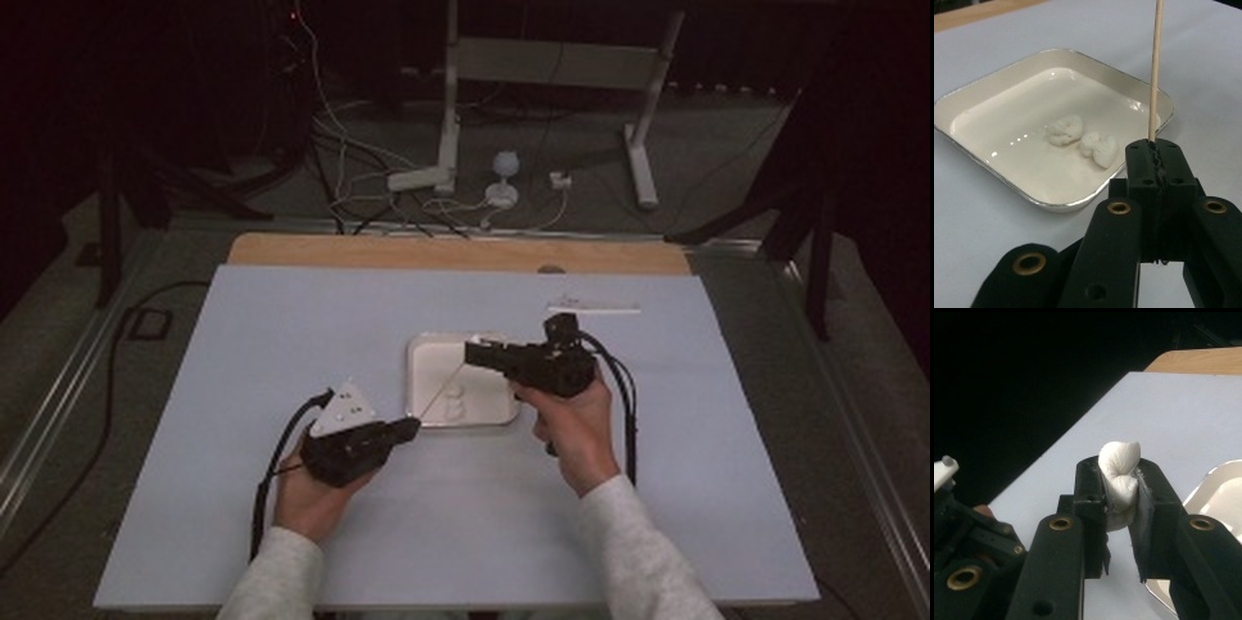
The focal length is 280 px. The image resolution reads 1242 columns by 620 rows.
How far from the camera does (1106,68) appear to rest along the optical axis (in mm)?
269

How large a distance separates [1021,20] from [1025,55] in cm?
9.5

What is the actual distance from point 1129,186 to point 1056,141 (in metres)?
0.145

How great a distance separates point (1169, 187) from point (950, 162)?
0.598 feet

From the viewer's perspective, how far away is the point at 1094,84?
27.9cm

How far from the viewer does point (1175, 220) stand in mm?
76

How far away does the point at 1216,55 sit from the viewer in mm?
329

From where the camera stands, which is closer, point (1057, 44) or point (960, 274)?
point (960, 274)

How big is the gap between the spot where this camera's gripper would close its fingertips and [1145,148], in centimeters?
1.0

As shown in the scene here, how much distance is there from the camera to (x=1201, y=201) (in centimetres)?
7.2

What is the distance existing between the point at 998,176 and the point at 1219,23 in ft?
1.288

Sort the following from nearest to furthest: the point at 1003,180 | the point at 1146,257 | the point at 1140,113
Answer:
the point at 1146,257 → the point at 1003,180 → the point at 1140,113

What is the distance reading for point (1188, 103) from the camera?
10.33 inches

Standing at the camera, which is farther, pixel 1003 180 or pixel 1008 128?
pixel 1008 128

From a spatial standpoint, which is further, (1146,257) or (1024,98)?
(1024,98)

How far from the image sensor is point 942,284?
0.155m

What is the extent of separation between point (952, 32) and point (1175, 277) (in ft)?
1.164

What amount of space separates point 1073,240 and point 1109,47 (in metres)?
0.248

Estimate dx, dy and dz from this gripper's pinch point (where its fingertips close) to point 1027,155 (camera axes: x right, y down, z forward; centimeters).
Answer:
(-6.9, -0.1, 10.5)

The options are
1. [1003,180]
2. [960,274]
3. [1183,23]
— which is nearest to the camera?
[960,274]

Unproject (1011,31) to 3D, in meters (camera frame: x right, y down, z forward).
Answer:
(-0.092, -0.150, 0.355)

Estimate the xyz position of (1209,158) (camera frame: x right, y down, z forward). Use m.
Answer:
(0.097, 0.004, 0.213)

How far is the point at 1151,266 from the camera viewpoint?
0.158 m

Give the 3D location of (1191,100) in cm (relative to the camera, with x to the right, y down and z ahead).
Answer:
(10.2, -5.3, 26.4)

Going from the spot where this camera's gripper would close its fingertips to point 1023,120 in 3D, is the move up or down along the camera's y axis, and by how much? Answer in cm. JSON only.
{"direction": "up", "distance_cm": 3.1}

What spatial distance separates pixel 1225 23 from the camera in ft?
1.302

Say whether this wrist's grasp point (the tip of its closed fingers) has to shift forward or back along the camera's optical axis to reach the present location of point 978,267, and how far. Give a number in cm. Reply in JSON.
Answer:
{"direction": "forward", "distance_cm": 5.1}
